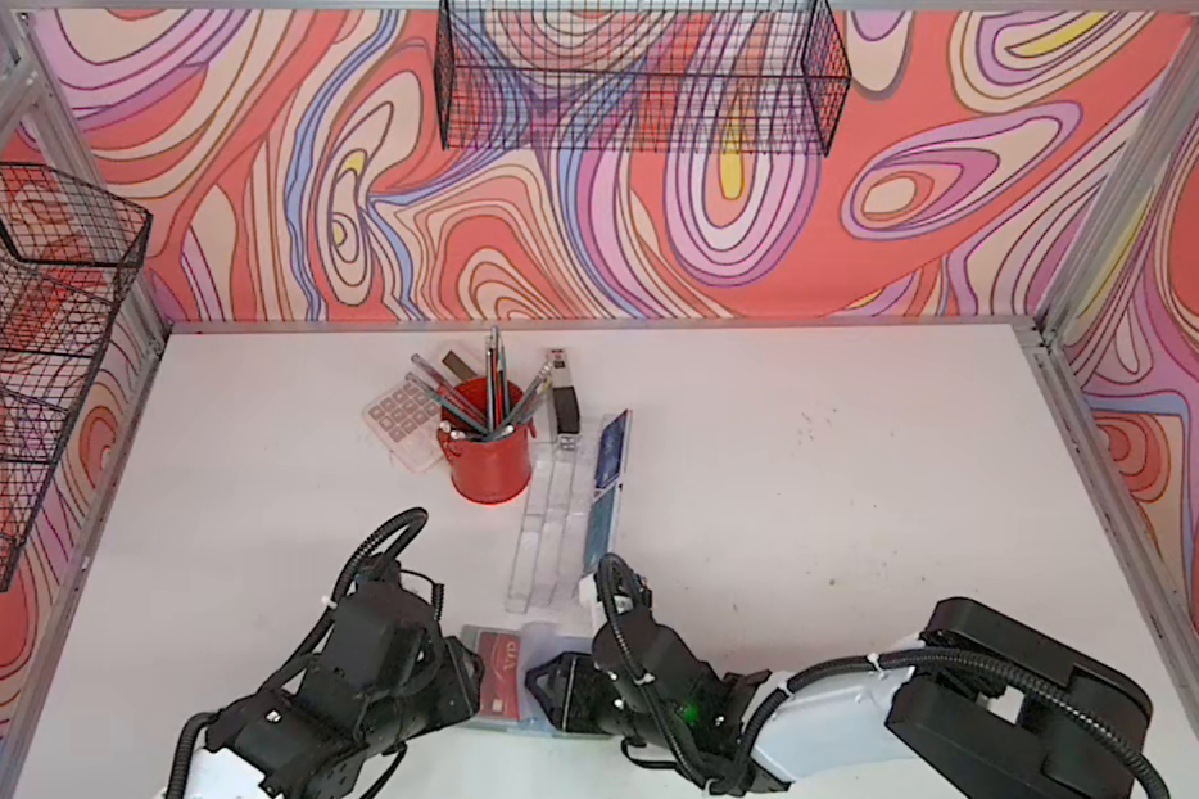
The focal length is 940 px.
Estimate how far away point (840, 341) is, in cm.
125.4
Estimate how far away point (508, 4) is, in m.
0.920
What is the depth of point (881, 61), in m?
1.015
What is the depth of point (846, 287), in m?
1.249
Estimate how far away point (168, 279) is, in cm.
121.9
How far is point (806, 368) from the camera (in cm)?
121.2
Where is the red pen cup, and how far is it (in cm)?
(485, 439), 100.5 cm
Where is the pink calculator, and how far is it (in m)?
(406, 415), 1.122 m
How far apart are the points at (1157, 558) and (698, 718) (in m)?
0.674
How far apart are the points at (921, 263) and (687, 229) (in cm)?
31.2
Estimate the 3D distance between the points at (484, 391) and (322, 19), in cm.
42.1
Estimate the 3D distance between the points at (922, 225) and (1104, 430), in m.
0.349
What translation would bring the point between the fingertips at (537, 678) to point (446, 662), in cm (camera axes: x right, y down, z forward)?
-6.5, -6.1, -17.1
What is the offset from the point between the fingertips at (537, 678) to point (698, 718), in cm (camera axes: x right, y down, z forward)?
13.1, -2.0, -18.0
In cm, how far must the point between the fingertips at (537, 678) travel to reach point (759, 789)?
26.9
